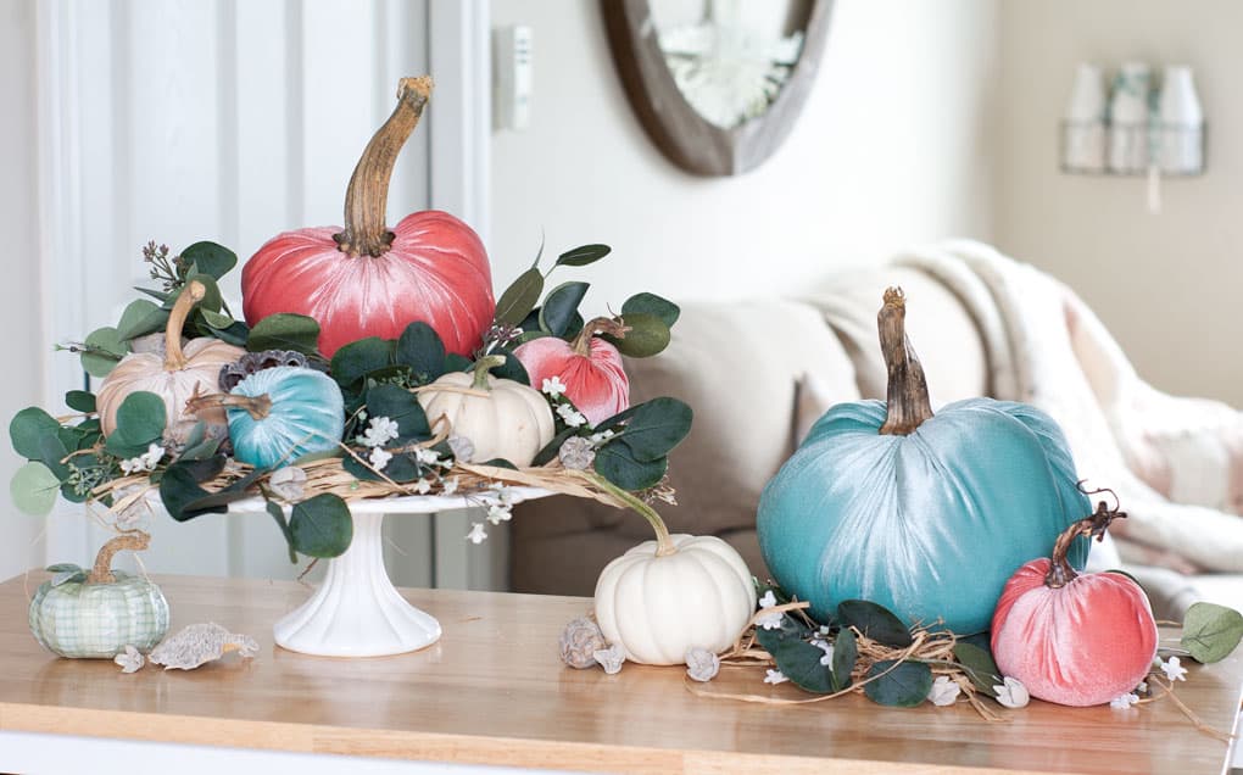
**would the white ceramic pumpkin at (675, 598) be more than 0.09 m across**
Yes.

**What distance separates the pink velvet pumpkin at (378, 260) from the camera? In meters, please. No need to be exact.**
1.8 m.

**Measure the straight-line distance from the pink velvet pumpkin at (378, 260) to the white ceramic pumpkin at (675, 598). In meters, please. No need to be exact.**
0.3 m.

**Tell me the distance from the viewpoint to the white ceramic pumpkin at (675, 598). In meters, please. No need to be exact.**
1.8 m.

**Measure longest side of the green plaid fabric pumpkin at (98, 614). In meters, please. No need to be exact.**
0.1 m.

